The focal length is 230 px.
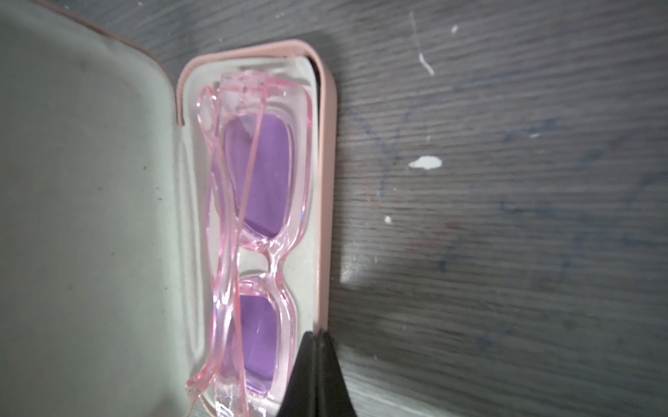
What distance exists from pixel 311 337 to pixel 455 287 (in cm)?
5.4

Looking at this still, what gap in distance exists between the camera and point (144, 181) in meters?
0.110

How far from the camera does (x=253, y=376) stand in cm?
11.6

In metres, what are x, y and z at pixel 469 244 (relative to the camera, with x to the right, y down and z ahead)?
(0.047, 0.011, 0.076)

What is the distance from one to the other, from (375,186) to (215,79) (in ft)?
0.254

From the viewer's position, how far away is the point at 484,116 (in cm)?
6.9

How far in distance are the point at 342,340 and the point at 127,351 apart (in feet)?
0.351

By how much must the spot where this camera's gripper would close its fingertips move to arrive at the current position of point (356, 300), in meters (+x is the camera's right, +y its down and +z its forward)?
(0.012, -0.016, 0.001)

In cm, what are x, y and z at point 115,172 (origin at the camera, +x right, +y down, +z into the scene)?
(-9.0, -1.5, 10.0)

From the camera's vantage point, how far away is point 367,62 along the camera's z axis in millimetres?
79

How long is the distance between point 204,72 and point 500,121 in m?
0.110

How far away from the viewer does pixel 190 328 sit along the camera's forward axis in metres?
0.127

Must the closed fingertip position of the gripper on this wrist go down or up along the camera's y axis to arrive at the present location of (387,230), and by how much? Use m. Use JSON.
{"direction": "up", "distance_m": 0.043}

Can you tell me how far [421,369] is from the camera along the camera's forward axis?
0.296 ft

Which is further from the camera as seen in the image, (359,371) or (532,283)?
(359,371)

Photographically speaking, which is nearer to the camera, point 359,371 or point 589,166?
point 589,166

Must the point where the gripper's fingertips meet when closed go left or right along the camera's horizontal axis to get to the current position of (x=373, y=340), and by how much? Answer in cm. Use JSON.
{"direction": "right", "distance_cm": 1.9}

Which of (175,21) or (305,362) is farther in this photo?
(175,21)

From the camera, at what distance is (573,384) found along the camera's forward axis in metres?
0.071

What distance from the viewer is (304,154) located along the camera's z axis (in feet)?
0.287

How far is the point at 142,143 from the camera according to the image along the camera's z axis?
10.8 cm

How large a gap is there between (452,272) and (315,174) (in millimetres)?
58

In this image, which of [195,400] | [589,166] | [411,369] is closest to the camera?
[589,166]

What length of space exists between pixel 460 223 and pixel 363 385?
7.7 centimetres

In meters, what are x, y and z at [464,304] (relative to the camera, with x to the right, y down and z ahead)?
(0.048, 0.031, 0.080)

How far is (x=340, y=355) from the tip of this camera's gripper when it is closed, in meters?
0.014

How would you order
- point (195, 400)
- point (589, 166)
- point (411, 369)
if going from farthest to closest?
point (195, 400) > point (411, 369) > point (589, 166)
